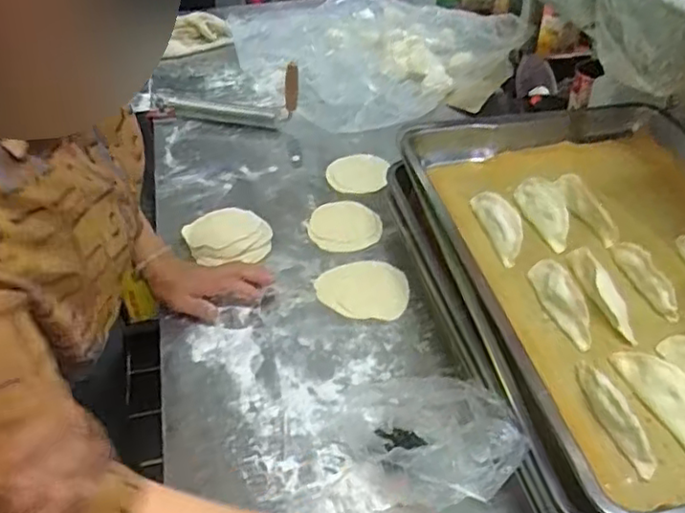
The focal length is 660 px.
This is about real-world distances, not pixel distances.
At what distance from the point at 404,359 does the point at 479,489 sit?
0.223 m

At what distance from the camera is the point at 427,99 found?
1236mm

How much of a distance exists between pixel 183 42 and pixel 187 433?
1.029m

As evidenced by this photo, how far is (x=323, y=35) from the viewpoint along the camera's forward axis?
1.343 metres

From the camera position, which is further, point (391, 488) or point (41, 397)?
point (391, 488)

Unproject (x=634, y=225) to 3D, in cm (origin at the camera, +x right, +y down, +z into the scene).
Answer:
(37.0, -3.9, 83.4)

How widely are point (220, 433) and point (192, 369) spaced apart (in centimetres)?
9.7

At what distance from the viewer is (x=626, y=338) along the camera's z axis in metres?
0.673

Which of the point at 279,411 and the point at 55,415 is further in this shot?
the point at 279,411

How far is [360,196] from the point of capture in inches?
40.50

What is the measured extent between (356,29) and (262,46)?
8.66 inches

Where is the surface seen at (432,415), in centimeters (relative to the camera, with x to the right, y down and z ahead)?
(9.7, 17.0, 70.4)

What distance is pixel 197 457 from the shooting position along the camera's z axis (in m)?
0.686

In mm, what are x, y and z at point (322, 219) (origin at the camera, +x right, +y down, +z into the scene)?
(-29, -55, 979)

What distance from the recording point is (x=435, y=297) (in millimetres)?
835

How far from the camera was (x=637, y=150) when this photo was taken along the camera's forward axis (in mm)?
923

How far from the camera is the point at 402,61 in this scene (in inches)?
49.78

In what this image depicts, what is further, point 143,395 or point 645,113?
point 143,395

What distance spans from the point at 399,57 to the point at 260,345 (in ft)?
2.362

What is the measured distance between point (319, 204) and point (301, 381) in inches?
13.80

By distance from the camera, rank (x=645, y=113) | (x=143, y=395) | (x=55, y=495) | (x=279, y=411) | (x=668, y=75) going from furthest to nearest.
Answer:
(x=143, y=395) > (x=645, y=113) > (x=668, y=75) > (x=279, y=411) > (x=55, y=495)

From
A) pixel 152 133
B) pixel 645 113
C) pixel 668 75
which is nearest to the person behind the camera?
pixel 668 75

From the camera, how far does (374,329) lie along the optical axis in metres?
0.807
